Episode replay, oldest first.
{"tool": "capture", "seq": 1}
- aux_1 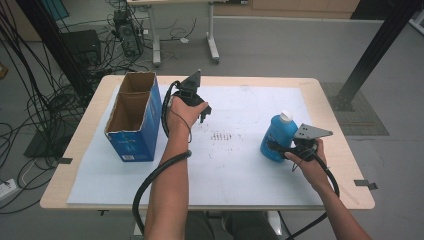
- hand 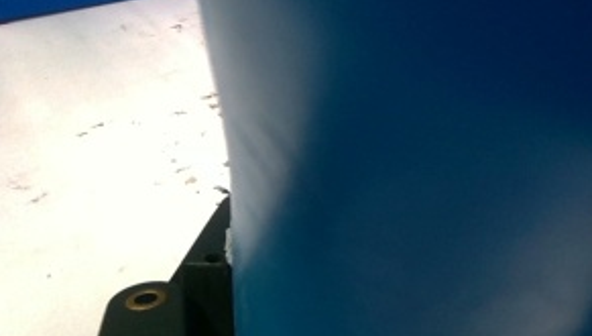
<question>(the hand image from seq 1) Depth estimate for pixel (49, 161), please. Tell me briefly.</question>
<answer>23.5 centimetres, roughly.</answer>
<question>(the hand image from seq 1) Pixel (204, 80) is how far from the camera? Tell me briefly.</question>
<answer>About 30.2 centimetres.</answer>
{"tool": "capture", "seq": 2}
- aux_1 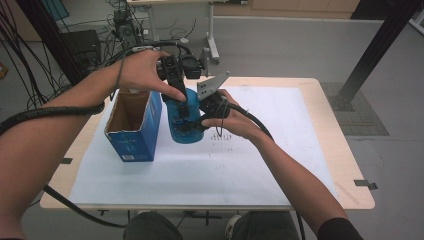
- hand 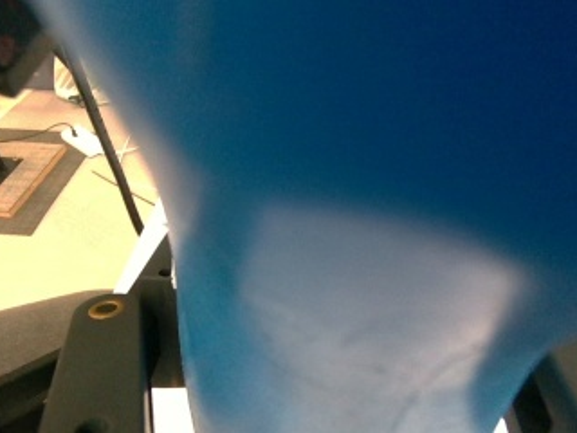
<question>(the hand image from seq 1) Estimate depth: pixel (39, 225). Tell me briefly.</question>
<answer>Maybe 20.0 centimetres.</answer>
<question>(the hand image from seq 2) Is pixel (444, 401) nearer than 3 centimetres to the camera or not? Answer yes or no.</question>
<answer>No</answer>
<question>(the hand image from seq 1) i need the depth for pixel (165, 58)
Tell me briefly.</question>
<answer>About 32.8 centimetres from the camera.</answer>
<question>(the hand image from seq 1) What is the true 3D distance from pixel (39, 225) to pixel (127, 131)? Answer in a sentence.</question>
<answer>That's roughly 7.3 centimetres.</answer>
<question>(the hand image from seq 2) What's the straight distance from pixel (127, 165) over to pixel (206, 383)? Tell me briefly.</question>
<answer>Estimated: 161.5 centimetres.</answer>
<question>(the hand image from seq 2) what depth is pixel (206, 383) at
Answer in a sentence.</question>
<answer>Its depth is about 7.7 centimetres.</answer>
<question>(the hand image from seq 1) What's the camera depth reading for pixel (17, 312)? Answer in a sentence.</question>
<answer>It's 16.6 centimetres away.</answer>
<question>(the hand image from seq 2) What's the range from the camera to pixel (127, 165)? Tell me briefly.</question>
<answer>Maybe 154.2 centimetres.</answer>
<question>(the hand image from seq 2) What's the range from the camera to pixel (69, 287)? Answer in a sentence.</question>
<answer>Its depth is about 111.8 centimetres.</answer>
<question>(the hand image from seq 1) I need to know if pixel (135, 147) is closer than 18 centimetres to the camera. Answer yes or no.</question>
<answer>No</answer>
